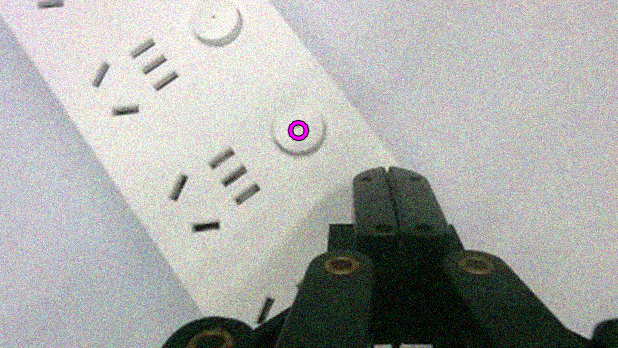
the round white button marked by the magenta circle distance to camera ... 11 cm
